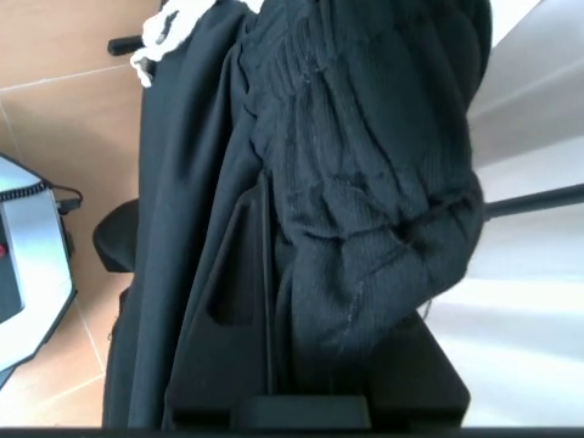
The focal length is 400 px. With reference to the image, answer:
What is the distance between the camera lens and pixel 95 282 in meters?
1.046

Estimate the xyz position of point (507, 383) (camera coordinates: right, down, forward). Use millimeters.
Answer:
(495, 380, 932)

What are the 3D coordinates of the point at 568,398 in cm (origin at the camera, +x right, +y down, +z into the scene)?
(54.1, 35.3, 80.2)

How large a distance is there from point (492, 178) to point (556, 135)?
0.137 metres

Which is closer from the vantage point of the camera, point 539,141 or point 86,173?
point 539,141

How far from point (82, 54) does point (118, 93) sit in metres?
0.152

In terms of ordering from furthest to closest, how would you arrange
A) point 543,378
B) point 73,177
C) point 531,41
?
1. point 73,177
2. point 543,378
3. point 531,41

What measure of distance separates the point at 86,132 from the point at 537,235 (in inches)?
45.15

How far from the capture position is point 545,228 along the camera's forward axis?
29.46 inches

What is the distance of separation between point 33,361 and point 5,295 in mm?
320

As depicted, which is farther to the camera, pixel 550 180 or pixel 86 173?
pixel 86 173

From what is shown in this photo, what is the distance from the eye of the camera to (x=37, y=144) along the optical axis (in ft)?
3.374

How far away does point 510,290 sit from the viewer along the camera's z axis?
0.826 metres

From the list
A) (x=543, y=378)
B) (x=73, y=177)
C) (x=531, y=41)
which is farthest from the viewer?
(x=73, y=177)

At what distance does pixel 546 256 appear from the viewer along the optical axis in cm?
74.0

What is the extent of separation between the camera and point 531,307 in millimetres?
803

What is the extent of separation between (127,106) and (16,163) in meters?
0.471

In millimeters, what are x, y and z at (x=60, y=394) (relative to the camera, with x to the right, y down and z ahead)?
(-603, 459, 965)

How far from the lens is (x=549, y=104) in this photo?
654mm

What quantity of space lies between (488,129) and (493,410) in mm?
704

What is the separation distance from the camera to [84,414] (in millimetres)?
987

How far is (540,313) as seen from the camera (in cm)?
78.9

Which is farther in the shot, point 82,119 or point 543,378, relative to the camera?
point 82,119
